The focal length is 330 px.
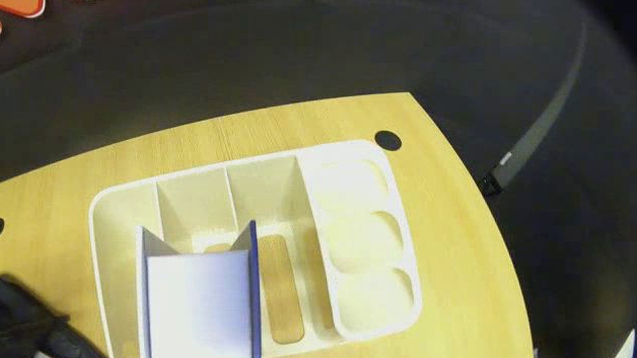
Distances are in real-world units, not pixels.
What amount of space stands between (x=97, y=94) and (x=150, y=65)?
107mm

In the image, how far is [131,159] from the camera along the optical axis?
541mm

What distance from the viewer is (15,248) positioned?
1.310 ft

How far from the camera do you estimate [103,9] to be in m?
0.289

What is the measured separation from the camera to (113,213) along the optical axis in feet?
1.066

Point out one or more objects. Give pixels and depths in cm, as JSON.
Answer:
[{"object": "blue-covered book", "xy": [200, 345], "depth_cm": 7.9}]

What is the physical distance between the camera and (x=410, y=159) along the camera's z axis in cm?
60.0

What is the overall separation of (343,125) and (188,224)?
0.369 m

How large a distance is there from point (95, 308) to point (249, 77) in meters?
0.499

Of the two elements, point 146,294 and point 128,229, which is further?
point 128,229

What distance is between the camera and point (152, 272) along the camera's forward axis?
84 millimetres

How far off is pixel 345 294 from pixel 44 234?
53.9 cm

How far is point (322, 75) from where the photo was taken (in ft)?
1.848

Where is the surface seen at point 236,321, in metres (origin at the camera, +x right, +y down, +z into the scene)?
(-0.022, 0.048, 0.086)

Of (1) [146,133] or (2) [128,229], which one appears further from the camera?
(1) [146,133]

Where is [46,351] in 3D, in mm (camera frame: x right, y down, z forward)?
(-382, 283, 282)

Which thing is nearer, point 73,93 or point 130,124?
point 73,93

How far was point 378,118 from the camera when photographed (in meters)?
0.654
